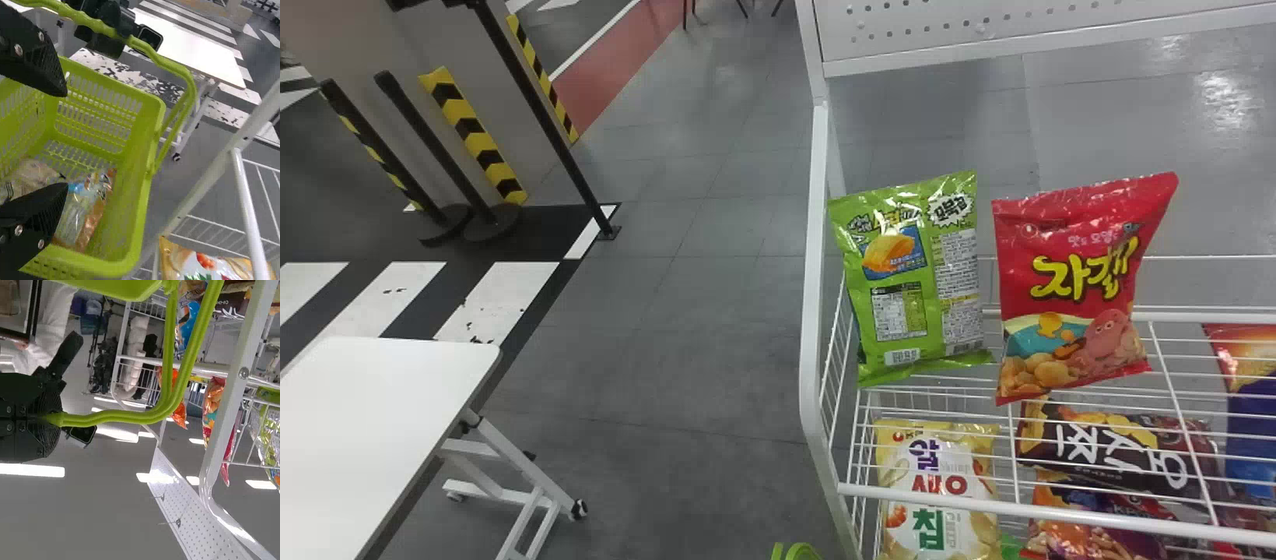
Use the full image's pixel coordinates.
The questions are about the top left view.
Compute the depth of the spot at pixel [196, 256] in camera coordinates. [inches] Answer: 15.6 in.
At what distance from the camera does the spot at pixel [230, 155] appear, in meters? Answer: 0.286 m.
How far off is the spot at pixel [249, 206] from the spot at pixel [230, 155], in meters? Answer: 0.082 m.
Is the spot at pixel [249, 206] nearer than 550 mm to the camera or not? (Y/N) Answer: Y.
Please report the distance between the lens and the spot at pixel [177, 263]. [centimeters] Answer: 38.6 cm.
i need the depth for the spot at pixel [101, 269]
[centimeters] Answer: 24.3 cm.
